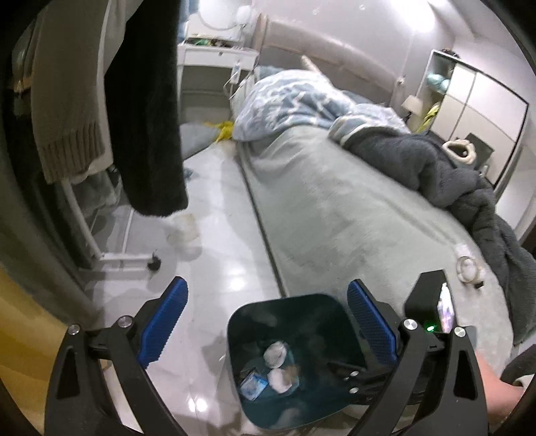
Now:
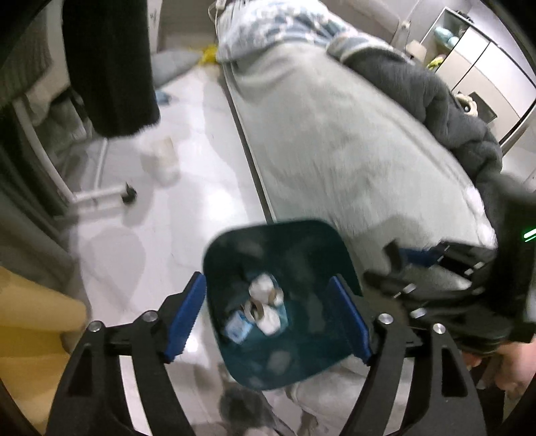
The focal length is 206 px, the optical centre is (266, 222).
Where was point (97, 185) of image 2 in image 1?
[124, 248]
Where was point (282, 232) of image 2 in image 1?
[295, 305]
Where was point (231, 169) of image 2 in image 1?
[248, 246]
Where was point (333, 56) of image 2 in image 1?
[334, 140]
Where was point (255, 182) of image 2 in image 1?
[270, 260]
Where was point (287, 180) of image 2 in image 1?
[298, 260]
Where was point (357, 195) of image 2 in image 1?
[354, 271]
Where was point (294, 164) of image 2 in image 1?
[303, 246]
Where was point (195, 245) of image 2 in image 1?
[216, 315]
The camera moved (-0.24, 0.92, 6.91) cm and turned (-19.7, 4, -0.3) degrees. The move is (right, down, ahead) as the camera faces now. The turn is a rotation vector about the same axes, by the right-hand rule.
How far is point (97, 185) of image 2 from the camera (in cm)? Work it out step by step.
In image 1: (124, 248)
Lens distortion: too large to triangulate
Depth ≈ 48.6 cm
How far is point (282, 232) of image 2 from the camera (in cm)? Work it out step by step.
In image 1: (295, 305)
Lens distortion: too large to triangulate
Depth ≈ 32.2 cm
